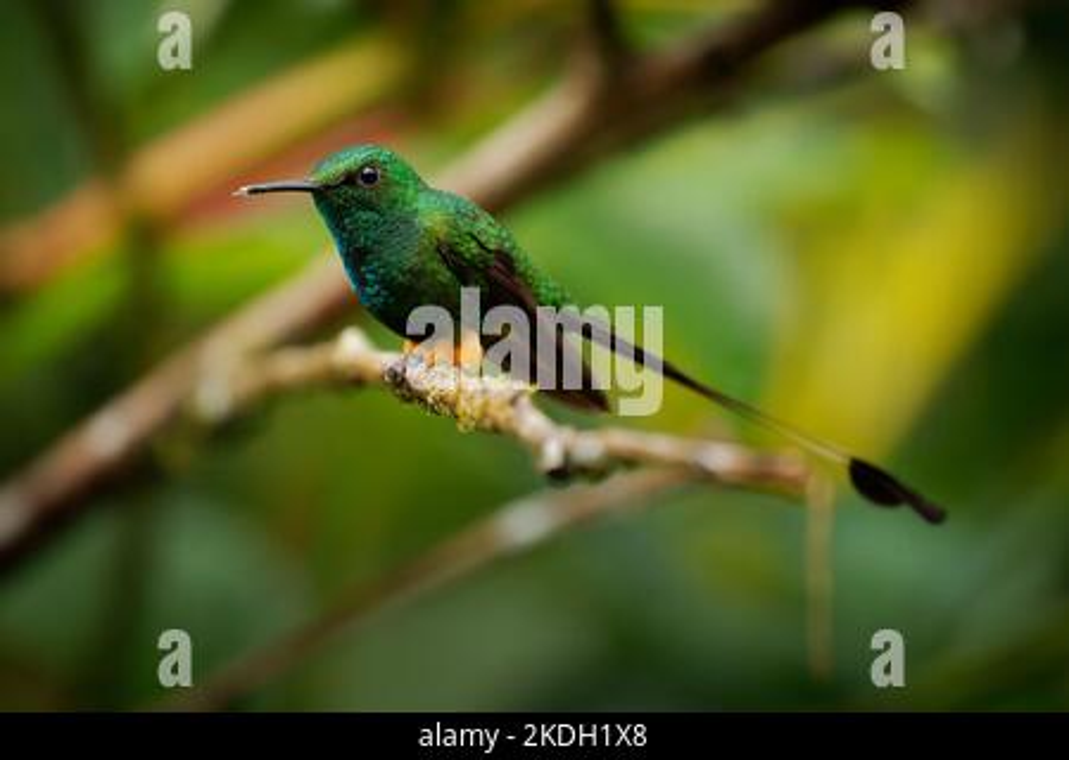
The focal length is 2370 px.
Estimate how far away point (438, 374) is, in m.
0.383
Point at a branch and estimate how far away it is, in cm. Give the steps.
Pixel: (488, 414)
Edge pixels: (212, 376), (806, 480)
Apparent size = √((806 - 212)² + (480 - 376)²) = 603 px
Real size ≈ 9.8 cm
Distance = focal length × real size / apparent size = 2370 × 9.8 / 603 = 38.5 cm
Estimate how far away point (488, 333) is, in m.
0.396
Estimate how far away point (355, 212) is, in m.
0.407
